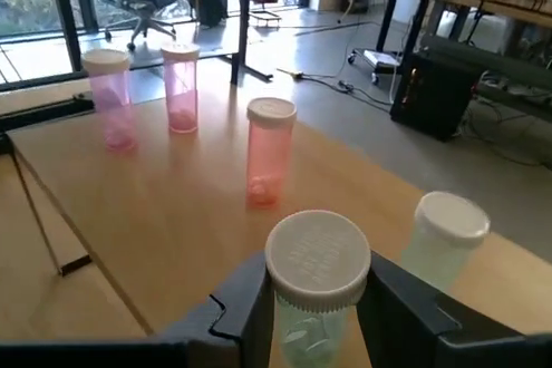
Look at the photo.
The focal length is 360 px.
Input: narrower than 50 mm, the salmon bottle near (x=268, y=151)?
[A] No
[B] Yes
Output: [B]
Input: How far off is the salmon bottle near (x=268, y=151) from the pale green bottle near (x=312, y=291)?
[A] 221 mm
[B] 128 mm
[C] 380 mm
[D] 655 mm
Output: [B]
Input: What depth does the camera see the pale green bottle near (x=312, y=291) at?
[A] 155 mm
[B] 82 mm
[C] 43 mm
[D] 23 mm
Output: [B]
